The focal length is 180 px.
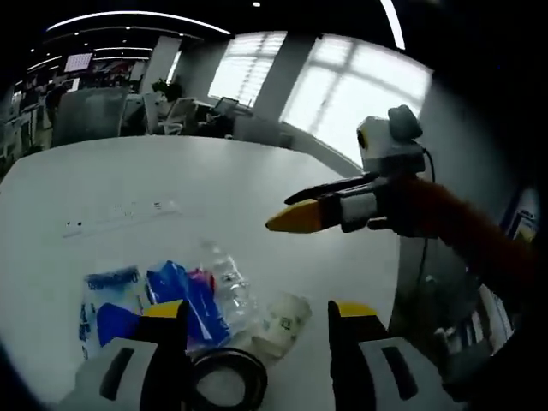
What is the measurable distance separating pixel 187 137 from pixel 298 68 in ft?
7.944

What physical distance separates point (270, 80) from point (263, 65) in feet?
1.440

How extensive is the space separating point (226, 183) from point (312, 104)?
7.483 ft

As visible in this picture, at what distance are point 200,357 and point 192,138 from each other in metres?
0.867

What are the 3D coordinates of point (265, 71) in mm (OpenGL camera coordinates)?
(-39, 2521, -2419)

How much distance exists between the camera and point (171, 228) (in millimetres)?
338

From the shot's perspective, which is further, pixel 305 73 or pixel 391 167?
pixel 305 73

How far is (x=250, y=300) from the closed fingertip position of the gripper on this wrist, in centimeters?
18.3

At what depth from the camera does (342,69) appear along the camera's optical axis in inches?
65.37

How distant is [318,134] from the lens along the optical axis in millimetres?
2187

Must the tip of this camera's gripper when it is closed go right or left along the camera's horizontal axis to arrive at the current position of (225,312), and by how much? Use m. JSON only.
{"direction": "left", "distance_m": 0.062}

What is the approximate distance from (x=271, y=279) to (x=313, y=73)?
279.1 centimetres

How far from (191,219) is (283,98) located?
273.3cm

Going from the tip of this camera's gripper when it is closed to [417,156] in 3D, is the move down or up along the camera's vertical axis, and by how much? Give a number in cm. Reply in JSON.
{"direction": "up", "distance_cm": 10.9}

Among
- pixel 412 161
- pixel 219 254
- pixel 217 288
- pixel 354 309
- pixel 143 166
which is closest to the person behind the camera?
pixel 354 309

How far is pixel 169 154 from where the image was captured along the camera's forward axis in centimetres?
57.7

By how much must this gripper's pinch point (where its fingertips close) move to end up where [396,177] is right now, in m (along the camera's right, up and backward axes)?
(0.126, 0.087, -0.013)

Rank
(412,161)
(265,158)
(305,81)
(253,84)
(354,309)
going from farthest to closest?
(253,84), (305,81), (265,158), (412,161), (354,309)

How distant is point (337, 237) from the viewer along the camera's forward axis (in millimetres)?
529

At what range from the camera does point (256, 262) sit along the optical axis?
35.2cm

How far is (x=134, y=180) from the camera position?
1.326ft

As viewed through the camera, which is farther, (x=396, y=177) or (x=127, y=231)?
(x=127, y=231)

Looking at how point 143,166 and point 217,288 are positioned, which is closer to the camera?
point 217,288

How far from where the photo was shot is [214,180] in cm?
53.2

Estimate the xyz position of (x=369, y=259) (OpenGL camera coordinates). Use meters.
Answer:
(0.327, -0.136, -0.506)

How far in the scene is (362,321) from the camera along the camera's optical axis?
2.92 inches

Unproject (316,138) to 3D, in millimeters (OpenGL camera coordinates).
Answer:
(659, 1051, -2221)
